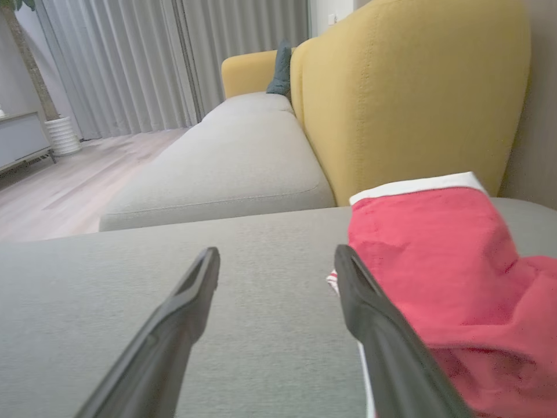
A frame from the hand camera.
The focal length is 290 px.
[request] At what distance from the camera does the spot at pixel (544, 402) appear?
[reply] 5.0 inches.
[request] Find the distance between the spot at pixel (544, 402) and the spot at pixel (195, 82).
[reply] 156.7 inches.
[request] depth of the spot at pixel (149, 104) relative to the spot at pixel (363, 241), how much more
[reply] 135.8 inches.
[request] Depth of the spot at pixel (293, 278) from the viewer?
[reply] 11.5 inches.
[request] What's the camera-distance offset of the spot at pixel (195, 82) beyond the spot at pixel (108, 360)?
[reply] 131.9 inches.
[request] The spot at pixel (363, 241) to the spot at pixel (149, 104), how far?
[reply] 160.1 inches.
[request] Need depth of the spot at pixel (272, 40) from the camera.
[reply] 134.2 inches.
